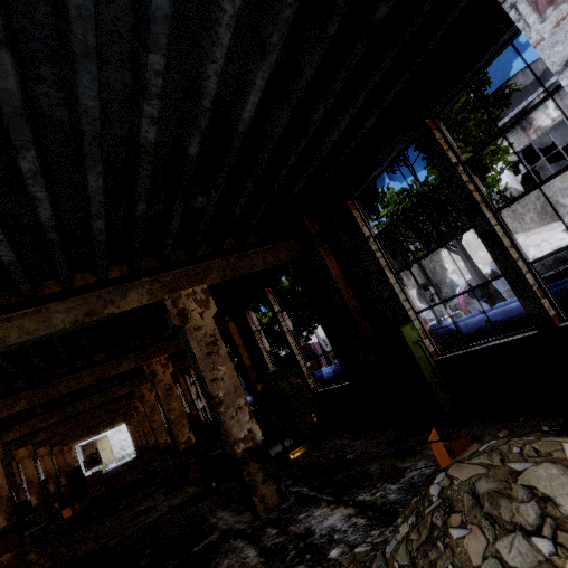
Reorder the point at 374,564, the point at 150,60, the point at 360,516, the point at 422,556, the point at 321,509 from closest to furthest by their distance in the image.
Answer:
the point at 422,556 → the point at 150,60 → the point at 374,564 → the point at 360,516 → the point at 321,509

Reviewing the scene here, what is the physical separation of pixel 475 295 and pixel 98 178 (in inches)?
641

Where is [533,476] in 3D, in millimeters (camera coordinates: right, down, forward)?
(1658, 1291, 2431)

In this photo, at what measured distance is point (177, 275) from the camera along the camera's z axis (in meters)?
6.47

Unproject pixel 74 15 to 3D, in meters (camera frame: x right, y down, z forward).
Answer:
(-1.35, -1.71, 2.27)

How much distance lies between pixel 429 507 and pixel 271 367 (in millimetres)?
8918

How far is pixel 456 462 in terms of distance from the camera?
3.09 meters

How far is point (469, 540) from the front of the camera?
2383 millimetres

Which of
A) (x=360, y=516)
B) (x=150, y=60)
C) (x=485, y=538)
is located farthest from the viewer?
(x=360, y=516)

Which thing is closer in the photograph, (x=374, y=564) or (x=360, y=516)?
(x=374, y=564)

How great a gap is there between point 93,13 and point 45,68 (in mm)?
649

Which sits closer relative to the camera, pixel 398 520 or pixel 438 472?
pixel 398 520

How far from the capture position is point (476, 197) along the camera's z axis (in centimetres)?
484

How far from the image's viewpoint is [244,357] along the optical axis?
12650mm

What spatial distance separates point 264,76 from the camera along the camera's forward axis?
137 inches

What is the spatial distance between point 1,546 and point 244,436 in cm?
1259

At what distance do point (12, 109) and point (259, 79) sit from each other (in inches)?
82.4

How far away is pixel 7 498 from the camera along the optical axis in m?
13.0

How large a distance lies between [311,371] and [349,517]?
5.55 metres

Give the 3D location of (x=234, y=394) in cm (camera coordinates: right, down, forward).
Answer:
(-87, 189, 605)

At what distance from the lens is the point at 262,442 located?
593cm

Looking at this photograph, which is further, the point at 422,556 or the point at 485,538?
the point at 422,556

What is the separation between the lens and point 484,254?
26.9 metres
